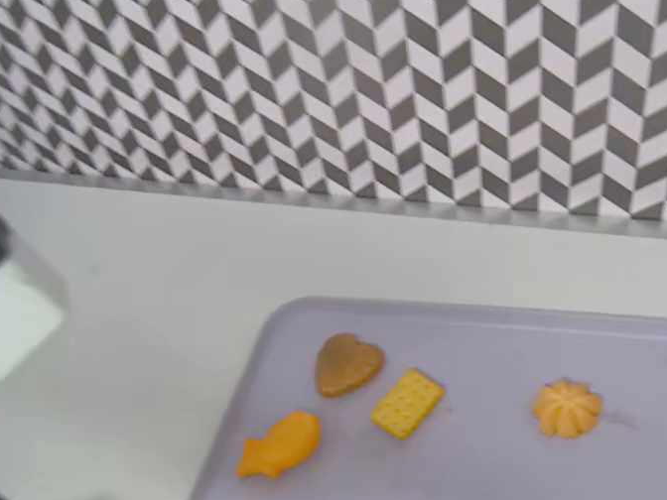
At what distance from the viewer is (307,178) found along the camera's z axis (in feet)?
2.121

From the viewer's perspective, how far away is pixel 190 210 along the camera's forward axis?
2.169 feet

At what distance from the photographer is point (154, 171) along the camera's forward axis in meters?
0.717

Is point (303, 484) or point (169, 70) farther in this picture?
point (169, 70)

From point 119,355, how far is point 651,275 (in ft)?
1.372

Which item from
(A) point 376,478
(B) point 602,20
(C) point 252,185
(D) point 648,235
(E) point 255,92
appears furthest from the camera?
(C) point 252,185

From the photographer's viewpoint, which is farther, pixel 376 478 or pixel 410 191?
pixel 410 191

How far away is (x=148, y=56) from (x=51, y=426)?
312mm

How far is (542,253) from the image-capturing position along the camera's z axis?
20.99 inches

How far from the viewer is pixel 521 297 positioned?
50.6 centimetres

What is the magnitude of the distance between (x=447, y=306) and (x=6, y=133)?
535mm

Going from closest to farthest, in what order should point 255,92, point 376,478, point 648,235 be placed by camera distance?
point 376,478 < point 648,235 < point 255,92

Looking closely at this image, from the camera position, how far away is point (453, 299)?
20.34 inches

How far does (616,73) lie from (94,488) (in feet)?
1.498

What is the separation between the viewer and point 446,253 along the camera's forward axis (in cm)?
55.4

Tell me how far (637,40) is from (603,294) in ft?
0.526

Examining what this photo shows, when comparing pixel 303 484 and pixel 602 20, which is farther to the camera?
pixel 602 20

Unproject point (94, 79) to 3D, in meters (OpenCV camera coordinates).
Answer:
(-0.221, -0.141, 0.674)

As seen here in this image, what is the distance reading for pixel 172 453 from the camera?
0.465 m

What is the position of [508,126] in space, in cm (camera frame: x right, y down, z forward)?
(13.9, -8.5, 54.3)

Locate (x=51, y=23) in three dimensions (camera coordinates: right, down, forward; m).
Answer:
(-0.250, -0.181, 0.653)

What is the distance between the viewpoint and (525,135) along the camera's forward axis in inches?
21.33

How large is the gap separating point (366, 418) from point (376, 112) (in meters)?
0.244
